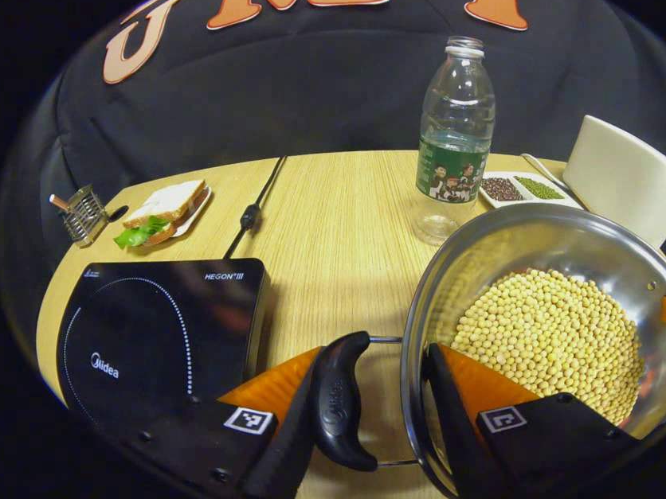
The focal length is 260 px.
Prompt: Depth check: is the steel pot seen at [501, 254] in front of the sandwich plate seen at [162, 210] from the camera's point of view?
Response: yes

Prompt: Depth check: is the spot at pixel [389, 409] in front of the spot at pixel [574, 168] from the camera's point of view?
Response: yes

Prompt: Depth check: is the spot at pixel [229, 310] in front of the spot at pixel [273, 81] from the camera's point of view?
Response: yes

Prompt: Depth check: is the spot at pixel [513, 281] in front of the spot at pixel [244, 95] from the camera's point of view?
Response: yes

Prompt: please estimate depth for the spot at pixel [493, 327]
Answer in a sentence.
Response: Relative to the camera, the spot at pixel [493, 327] sits at a depth of 6.4 inches.

Prompt: How far apart are the spot at pixel [244, 95] and the sandwich plate seen at [162, 210] in real space, point to point? Answer in a sentence.
Response: A string stretched from the spot at pixel [244, 95] to the sandwich plate seen at [162, 210] would measure 12.8 inches.

Prompt: Roughly how far is the steel pot seen at [501, 254] from the spot at pixel [513, 281] in the actual scene? Answer in a sentence.
Response: As the crow flies, the steel pot seen at [501, 254] to the spot at pixel [513, 281] is 1.6 inches.

